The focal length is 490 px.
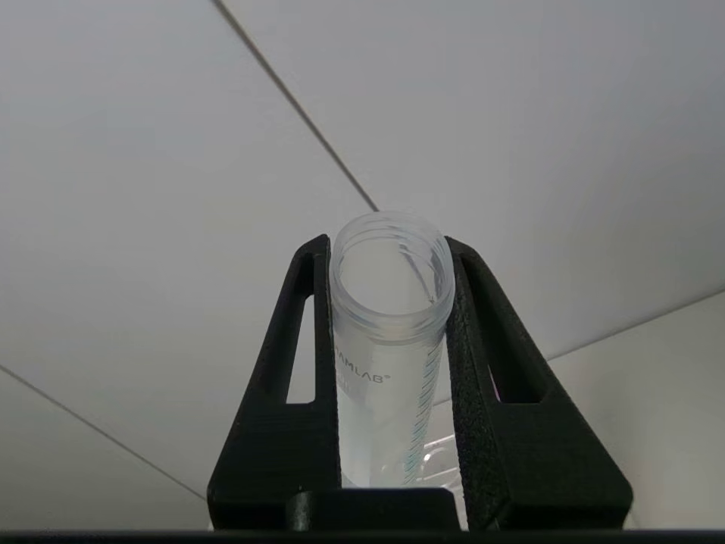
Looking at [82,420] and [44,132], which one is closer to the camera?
[44,132]

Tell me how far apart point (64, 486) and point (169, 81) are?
58.1cm

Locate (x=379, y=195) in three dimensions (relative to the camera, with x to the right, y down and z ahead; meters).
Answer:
(0.012, -0.055, 0.356)

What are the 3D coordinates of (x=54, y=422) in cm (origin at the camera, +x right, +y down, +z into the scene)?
(-34.6, 16.9, 53.3)

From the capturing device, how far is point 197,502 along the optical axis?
2.106 feet

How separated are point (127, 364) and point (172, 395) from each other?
0.188 feet

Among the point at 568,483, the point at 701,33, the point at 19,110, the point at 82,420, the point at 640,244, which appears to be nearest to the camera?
the point at 568,483

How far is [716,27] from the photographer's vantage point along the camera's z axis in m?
0.290

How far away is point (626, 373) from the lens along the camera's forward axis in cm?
41.7

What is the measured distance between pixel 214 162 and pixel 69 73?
104 mm

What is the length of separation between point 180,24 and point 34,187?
17.4 cm

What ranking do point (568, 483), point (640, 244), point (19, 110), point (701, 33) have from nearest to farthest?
point (568, 483) → point (701, 33) → point (19, 110) → point (640, 244)

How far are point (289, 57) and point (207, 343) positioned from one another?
0.881 feet

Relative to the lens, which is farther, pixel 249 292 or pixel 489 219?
pixel 249 292

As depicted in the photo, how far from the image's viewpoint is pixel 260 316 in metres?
0.429

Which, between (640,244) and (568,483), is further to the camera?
(640,244)

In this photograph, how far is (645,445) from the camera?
0.370 metres

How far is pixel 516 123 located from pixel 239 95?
0.183m

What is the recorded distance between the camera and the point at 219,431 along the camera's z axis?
532 mm

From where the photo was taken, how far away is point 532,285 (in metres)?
0.402

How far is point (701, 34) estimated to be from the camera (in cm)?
29.2

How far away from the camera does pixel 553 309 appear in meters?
0.417

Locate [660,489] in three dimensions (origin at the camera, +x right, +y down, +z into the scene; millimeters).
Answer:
(206, 150, 343)
